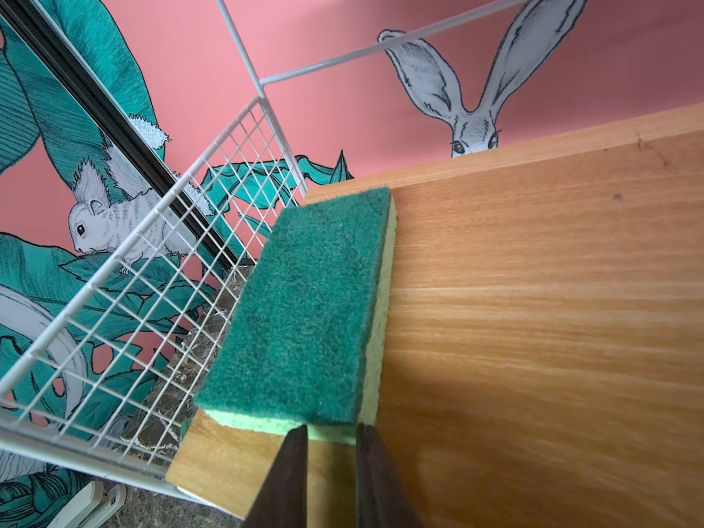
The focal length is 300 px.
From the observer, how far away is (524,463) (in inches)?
3.30

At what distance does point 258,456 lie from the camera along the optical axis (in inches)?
4.34

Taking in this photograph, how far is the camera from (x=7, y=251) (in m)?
0.372

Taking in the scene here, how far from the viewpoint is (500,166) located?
16.9 centimetres

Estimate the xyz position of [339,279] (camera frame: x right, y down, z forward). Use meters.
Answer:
(-0.006, 0.007, 0.126)

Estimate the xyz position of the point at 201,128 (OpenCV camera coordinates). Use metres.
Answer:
(-0.239, -0.199, 0.457)

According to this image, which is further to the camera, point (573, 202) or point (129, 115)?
point (129, 115)

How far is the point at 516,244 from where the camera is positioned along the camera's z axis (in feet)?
0.433

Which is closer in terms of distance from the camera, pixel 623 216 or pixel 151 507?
pixel 623 216

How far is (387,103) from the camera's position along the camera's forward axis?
347mm

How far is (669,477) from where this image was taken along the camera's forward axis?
0.074 m

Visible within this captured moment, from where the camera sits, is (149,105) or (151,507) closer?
(151,507)

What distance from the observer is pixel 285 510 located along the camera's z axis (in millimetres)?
59

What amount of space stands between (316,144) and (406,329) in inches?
13.64

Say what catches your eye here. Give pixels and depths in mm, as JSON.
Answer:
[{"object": "green sponge", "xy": [299, 311], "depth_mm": 121}]

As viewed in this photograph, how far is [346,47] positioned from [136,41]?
0.976 ft

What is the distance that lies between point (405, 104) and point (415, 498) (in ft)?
1.135

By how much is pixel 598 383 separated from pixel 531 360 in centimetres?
1.7
